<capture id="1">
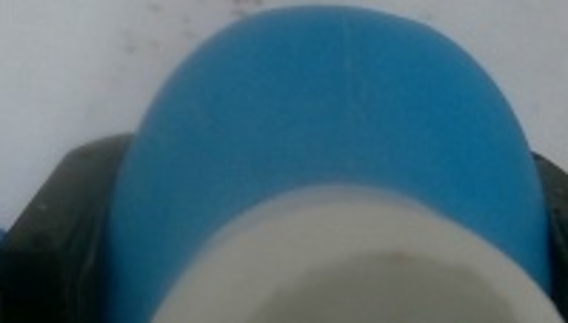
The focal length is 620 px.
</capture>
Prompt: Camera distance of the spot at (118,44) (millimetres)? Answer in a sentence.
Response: The camera is separated from the spot at (118,44) by 405 mm.

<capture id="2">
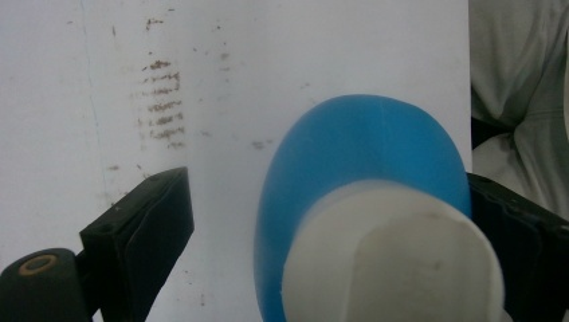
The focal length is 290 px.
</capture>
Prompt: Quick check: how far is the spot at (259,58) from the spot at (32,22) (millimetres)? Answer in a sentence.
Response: A string stretched from the spot at (259,58) to the spot at (32,22) would measure 194 mm.

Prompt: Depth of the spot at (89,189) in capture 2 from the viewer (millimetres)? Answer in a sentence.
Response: From where the picture was taken, the spot at (89,189) in capture 2 is about 249 mm away.

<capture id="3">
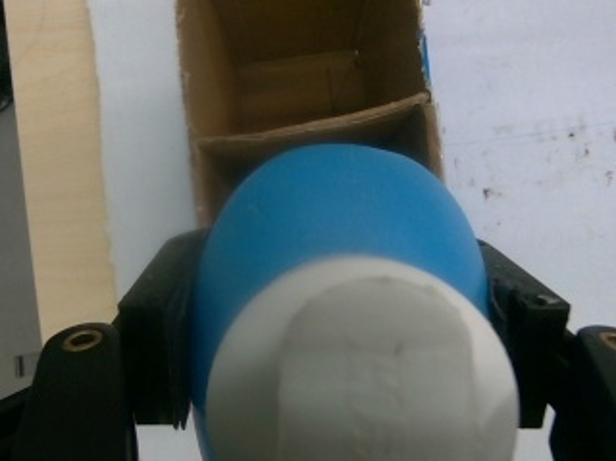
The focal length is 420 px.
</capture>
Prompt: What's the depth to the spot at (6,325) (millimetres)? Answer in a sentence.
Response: The spot at (6,325) sits 1028 mm from the camera.

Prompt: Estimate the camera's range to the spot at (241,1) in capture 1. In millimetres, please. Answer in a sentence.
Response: The spot at (241,1) in capture 1 appears at a camera distance of 396 mm.

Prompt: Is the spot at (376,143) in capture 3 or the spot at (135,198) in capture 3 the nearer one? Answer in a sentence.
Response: Of the spot at (376,143) in capture 3 and the spot at (135,198) in capture 3, the camera is closer to the spot at (376,143) in capture 3.

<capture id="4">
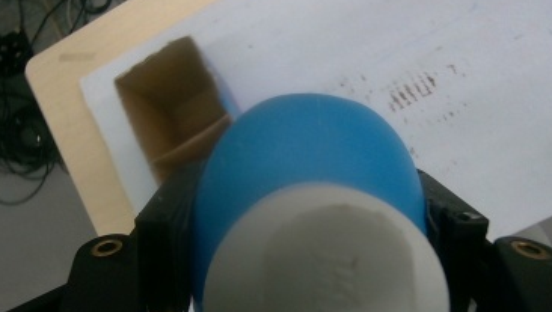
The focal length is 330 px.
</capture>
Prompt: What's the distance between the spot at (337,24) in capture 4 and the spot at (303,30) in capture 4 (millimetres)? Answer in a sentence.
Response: The distance separating the spot at (337,24) in capture 4 and the spot at (303,30) in capture 4 is roughly 49 mm.

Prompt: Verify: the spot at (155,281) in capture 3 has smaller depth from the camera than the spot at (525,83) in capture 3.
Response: yes

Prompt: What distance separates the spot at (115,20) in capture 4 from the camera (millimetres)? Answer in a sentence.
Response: The range from the camera to the spot at (115,20) in capture 4 is 538 mm.

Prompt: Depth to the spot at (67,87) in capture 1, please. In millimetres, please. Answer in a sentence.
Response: The z-distance from the camera to the spot at (67,87) in capture 1 is 410 mm.

